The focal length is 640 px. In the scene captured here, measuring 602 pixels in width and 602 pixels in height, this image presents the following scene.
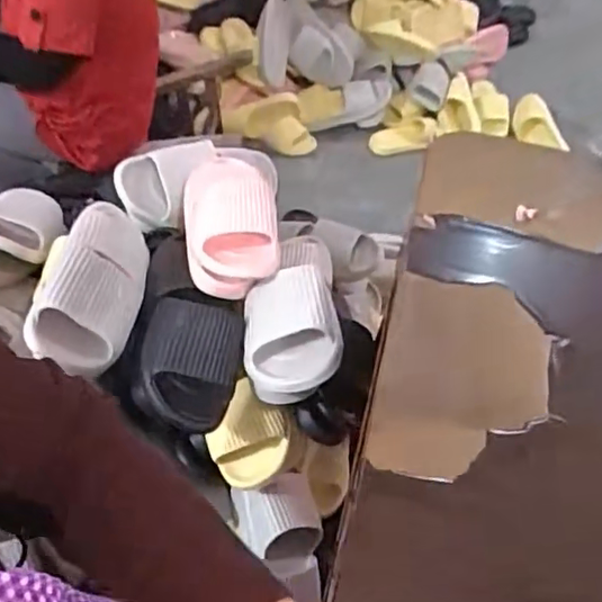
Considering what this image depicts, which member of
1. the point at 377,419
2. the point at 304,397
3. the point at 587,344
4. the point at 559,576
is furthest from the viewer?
the point at 304,397

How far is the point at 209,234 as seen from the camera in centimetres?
75.3

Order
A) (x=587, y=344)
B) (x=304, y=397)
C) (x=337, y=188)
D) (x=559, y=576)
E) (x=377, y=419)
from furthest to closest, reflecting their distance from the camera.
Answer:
(x=337, y=188)
(x=304, y=397)
(x=587, y=344)
(x=377, y=419)
(x=559, y=576)

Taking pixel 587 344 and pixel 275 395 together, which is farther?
pixel 275 395

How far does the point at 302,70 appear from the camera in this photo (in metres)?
1.978

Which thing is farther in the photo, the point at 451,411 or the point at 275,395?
the point at 275,395

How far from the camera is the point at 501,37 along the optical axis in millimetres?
2171

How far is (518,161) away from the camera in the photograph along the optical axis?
655 millimetres

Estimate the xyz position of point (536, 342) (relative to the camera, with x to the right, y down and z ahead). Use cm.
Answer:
(17.2, 3.5, 50.3)

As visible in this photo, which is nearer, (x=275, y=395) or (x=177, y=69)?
(x=275, y=395)

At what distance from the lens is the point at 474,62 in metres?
2.148

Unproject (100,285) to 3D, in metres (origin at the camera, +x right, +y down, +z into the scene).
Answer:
(-0.240, -0.016, 0.733)

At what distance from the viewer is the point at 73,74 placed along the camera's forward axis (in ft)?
4.170

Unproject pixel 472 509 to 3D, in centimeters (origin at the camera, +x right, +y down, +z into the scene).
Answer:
(10.8, 13.7, 41.7)

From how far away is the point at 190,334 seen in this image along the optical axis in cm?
72.2

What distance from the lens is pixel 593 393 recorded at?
0.489 metres

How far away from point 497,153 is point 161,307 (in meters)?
0.383

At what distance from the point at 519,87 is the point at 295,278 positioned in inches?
77.78

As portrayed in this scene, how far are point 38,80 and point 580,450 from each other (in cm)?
123.1

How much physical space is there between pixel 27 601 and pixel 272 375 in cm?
48.5

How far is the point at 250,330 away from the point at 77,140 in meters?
0.890

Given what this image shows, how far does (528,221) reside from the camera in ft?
1.939

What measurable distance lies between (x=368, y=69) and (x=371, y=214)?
0.542m
